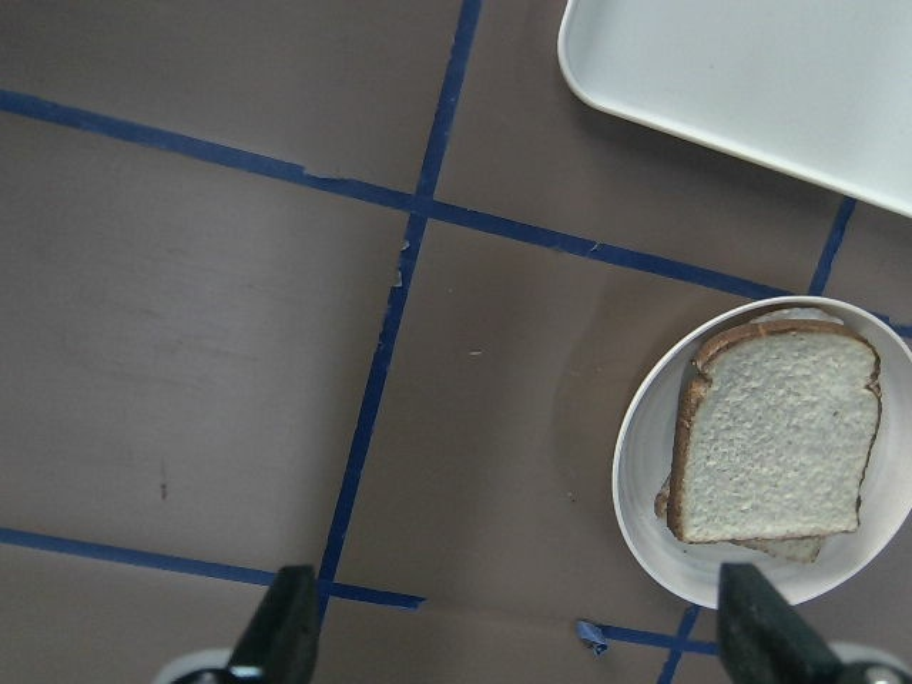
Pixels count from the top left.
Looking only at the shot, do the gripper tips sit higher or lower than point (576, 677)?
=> higher
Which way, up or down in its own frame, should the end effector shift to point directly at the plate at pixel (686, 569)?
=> down
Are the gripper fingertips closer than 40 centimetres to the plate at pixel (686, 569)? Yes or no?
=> yes
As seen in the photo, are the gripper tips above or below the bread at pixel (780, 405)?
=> below
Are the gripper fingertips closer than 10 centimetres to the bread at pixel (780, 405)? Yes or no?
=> no
